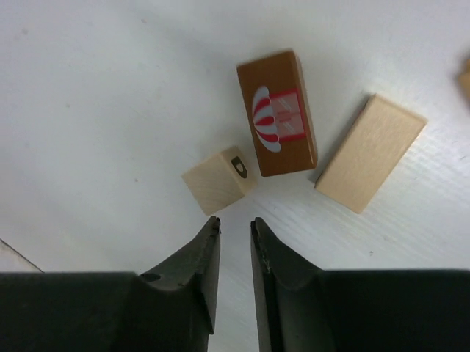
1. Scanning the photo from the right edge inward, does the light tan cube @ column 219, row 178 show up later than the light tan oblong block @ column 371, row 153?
yes
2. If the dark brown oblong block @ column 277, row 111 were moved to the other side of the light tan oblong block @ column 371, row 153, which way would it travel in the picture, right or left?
right
